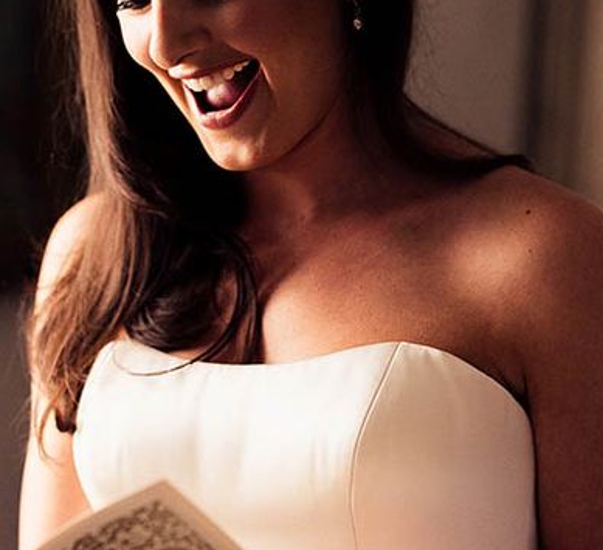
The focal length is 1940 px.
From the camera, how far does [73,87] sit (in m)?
2.78

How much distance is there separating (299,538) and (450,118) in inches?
80.1

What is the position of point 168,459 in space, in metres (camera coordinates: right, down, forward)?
(-0.11, 0.15, 1.60)

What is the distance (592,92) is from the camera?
135 inches

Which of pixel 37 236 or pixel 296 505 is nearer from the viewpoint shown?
pixel 296 505

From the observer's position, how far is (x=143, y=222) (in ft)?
5.68

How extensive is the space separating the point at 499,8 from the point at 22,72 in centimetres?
109

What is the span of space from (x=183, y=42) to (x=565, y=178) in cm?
203

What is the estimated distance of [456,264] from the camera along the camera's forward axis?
5.09ft

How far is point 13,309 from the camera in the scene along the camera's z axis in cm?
281

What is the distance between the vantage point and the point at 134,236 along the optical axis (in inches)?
68.2

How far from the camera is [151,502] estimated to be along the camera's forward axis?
48.0 inches

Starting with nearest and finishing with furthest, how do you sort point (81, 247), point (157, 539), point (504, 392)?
1. point (157, 539)
2. point (504, 392)
3. point (81, 247)

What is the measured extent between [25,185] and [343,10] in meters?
1.27

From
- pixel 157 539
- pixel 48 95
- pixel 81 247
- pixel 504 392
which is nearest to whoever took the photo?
pixel 157 539

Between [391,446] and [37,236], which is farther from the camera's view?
[37,236]

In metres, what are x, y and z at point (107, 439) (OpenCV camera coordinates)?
(-0.16, 0.14, 1.64)

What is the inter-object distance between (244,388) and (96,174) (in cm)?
31

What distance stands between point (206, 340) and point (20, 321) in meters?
1.09

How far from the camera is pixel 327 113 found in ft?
5.38

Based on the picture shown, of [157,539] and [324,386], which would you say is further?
[324,386]

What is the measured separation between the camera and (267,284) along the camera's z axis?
5.49 feet

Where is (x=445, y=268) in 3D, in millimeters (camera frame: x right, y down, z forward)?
(116, -5, 1560)
